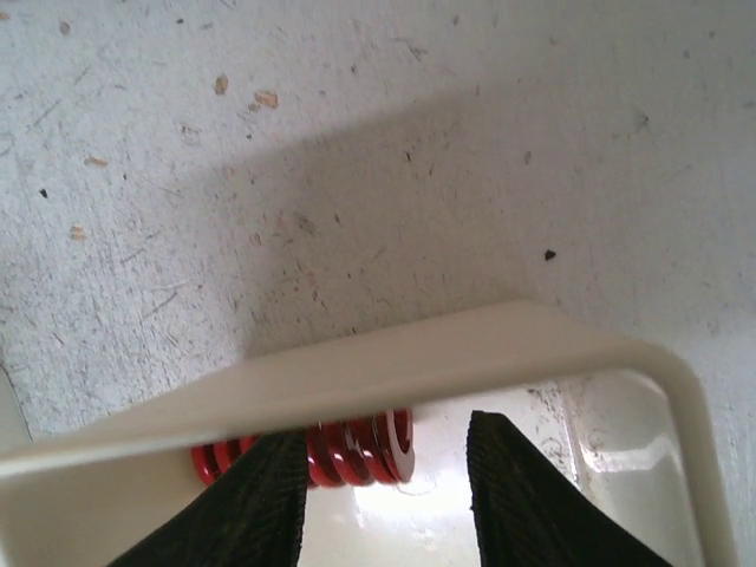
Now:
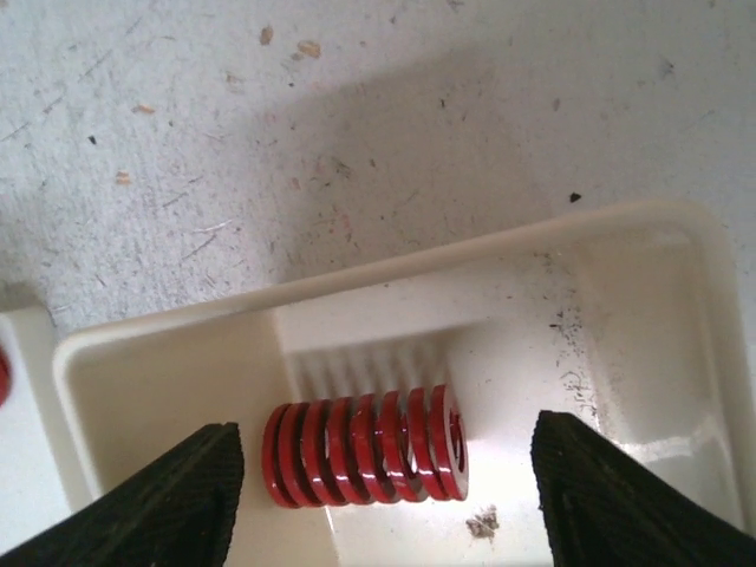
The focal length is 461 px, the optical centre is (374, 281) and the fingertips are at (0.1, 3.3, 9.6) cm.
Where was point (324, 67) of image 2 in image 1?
[282, 118]
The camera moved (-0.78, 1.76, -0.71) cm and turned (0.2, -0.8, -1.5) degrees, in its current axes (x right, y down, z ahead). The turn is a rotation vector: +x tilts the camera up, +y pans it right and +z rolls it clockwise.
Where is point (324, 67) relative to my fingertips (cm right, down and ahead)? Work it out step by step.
Match in image 1: (282, 118)
Lens distortion: small
With the camera's turn undone = (282, 118) rotated by (-0.2, 0.8, 1.5) degrees = (293, 118)
Disparity in y = 118 - 67 = 51 px
Pixels from centre = 118 - 281 = -163 px
Depth = (focal length * move down - pixels from centre * move ahead) / disparity = (461 * 1.76 - (-163) * (-0.71)) / 51 = (811.36 - 115.73) / 51 = 695.63 / 51 = 13.6 cm
Right of the camera = (x - centre x) * depth / focal length = (324 - 374) * 13.6 / 461 = -1.5 cm
Down from the camera = (y - centre y) * depth / focal length = (67 - 281) * 13.6 / 461 = -6.3 cm
From the fingertips = (right, down, depth) - fingertips = (-1.5, -6.3, 13.6) - (0.1, 3.3, 9.6) = (-1.6, -9.6, 4.0) cm
If I closed now, would that point be between the fingertips? no
